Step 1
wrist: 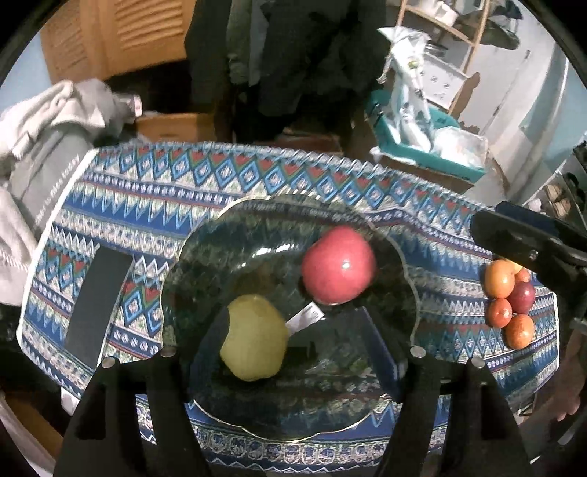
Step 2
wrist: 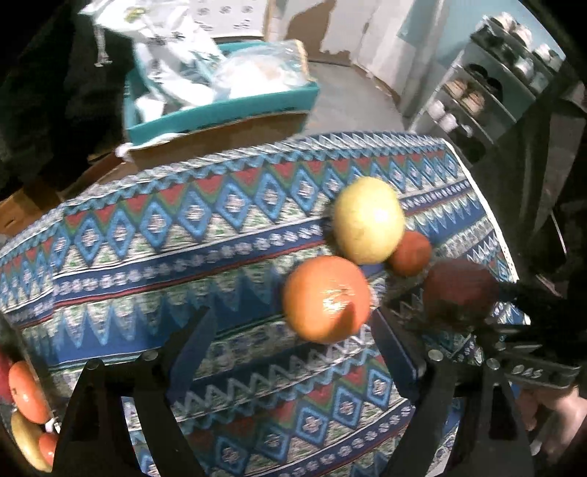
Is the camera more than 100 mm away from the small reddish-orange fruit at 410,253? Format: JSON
{"result": true}
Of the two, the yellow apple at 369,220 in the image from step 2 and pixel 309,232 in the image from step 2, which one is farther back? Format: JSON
{"result": "pixel 309,232 in the image from step 2"}
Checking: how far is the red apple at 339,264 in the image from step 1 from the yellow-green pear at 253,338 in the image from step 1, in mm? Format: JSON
{"result_mm": 93}
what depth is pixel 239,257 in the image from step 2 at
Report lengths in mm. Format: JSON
{"result_mm": 189}
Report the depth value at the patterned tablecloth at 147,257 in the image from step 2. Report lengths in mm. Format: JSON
{"result_mm": 161}
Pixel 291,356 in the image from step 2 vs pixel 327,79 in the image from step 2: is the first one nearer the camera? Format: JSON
{"result": true}
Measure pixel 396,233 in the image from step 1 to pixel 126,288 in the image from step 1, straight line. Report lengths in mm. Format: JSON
{"result_mm": 346}
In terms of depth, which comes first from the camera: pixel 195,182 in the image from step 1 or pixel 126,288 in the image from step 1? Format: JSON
{"result": "pixel 126,288 in the image from step 1"}
